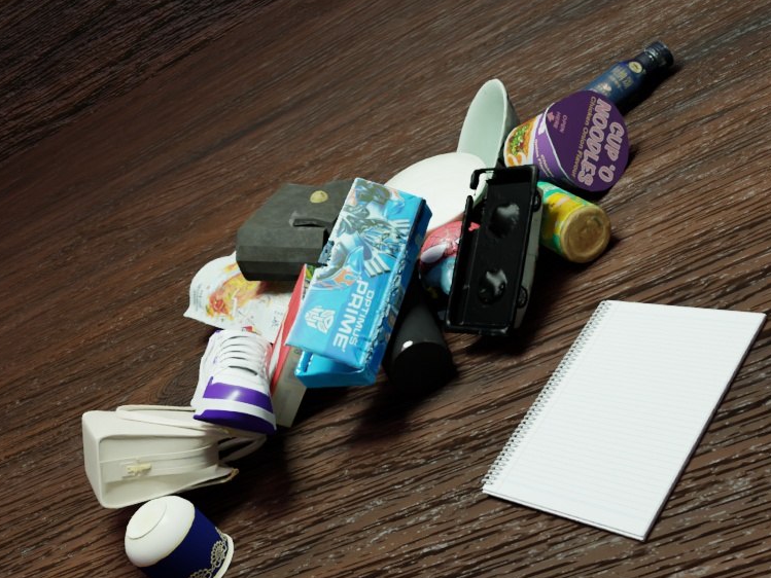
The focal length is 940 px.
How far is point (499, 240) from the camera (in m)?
1.01
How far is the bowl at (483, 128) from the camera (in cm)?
130.7
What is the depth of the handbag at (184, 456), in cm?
109.0
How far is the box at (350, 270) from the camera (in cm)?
102.5
